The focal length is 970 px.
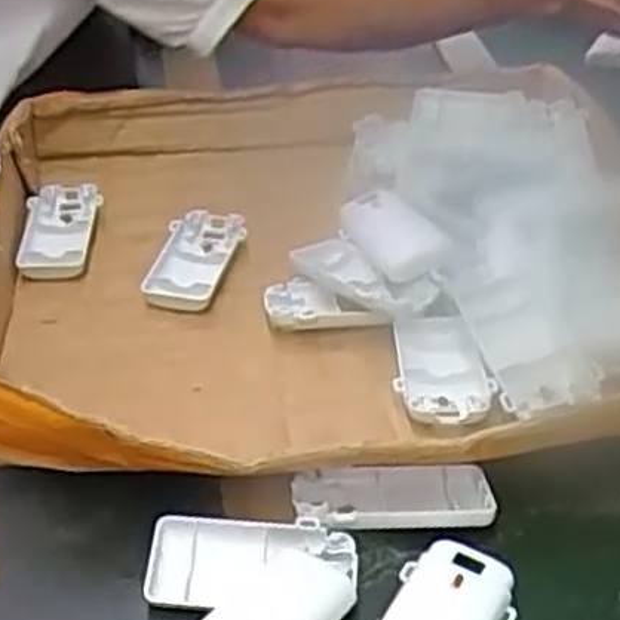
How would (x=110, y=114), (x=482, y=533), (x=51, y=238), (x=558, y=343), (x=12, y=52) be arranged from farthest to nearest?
(x=12, y=52) → (x=110, y=114) → (x=51, y=238) → (x=558, y=343) → (x=482, y=533)

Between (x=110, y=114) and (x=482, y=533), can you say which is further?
(x=110, y=114)

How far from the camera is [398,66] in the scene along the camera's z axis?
31.11 inches

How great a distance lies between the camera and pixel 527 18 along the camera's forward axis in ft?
2.644

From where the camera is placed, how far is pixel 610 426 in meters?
0.480

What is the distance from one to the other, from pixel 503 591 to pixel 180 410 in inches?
8.07

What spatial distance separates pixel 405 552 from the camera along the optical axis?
0.461 m

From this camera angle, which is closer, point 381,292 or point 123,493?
point 123,493

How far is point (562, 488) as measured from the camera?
1.638 feet

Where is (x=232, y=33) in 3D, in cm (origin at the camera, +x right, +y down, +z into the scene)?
(-6.0, -20.9, 75.3)

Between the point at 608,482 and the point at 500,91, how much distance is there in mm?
357

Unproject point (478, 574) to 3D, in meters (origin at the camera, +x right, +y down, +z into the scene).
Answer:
(0.076, 0.120, 0.440)

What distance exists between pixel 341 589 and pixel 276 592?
31 mm

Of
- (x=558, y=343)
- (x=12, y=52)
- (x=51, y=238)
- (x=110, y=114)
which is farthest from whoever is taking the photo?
(x=12, y=52)

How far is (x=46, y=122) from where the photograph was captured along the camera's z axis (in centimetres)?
70.2

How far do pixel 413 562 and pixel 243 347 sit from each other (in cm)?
16.9

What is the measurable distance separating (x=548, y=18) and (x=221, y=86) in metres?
0.268

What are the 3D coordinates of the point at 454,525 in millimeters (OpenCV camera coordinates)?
(68, 103, 463)

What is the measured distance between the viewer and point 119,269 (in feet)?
2.087

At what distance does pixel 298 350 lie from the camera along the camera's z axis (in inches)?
22.51

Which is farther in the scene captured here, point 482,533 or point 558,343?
point 558,343

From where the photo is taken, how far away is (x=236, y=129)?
0.753m

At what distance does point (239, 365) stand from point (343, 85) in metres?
0.308
